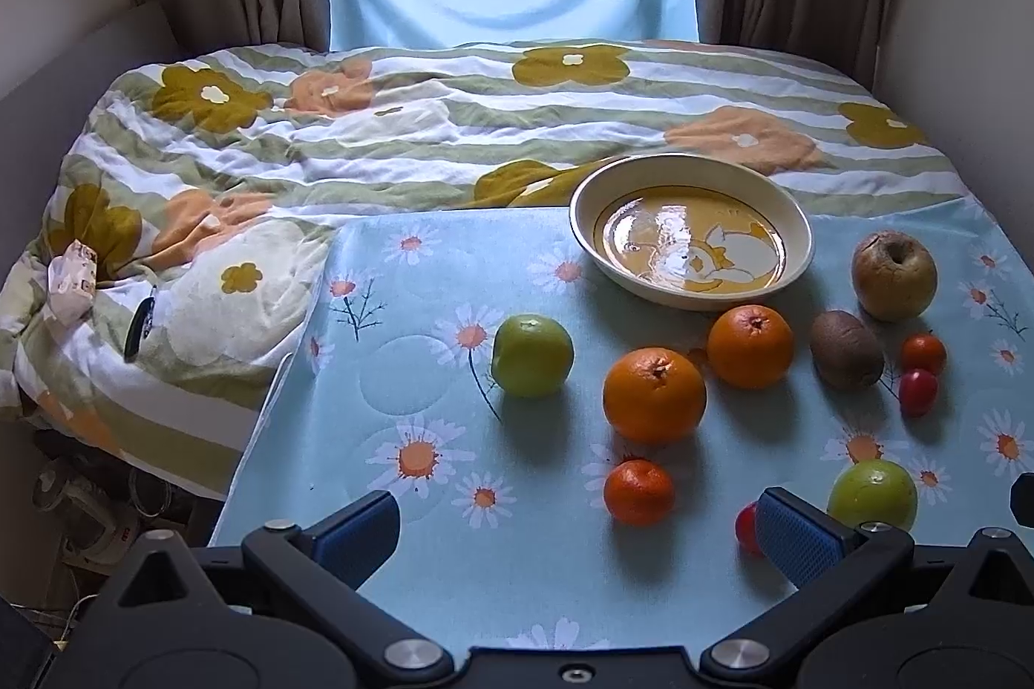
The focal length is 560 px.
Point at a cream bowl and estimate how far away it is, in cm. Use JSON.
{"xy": [632, 174], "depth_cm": 48.4}
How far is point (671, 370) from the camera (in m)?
0.311
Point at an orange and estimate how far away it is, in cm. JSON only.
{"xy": [748, 348], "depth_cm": 33.6}
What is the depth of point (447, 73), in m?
1.089
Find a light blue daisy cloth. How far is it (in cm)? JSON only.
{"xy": [513, 553], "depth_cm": 29.2}
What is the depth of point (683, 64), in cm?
112.4
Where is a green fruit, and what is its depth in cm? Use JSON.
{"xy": [534, 348], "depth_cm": 33.1}
